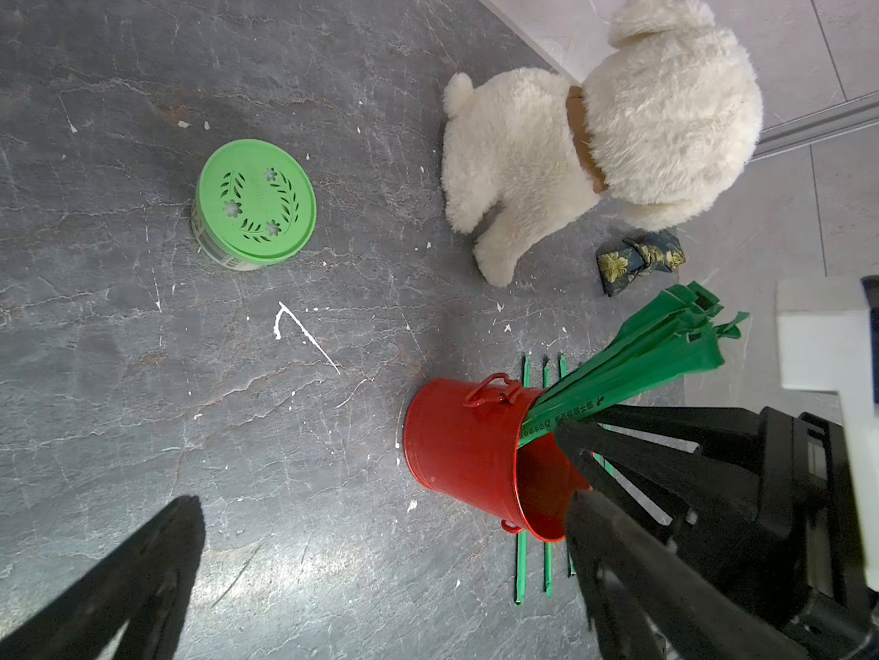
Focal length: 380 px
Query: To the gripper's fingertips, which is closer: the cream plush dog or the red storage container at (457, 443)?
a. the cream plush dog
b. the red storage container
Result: b.
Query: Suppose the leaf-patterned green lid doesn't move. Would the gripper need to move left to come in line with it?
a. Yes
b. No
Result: a.
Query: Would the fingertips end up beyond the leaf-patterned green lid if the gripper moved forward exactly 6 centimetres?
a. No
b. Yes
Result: a.
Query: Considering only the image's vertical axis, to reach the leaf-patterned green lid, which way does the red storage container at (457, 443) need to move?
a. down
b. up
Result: b.
